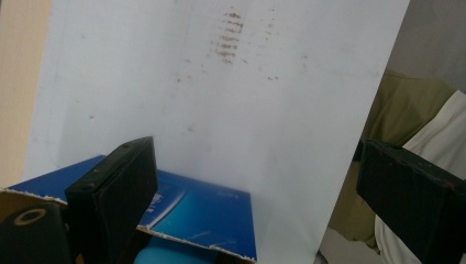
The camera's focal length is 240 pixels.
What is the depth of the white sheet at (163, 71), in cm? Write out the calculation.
True size ≈ 49.7 cm
Opposite edges: (48, 31), (357, 139)
Size in pixels = √((357 - 48)² + (139 - 31)²) = 327 px
Distance = focal length · true size / size in pixels = 240 · 49.7 / 327 = 36.5 cm
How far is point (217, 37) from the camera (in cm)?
34.9
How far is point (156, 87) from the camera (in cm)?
35.8
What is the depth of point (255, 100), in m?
0.361
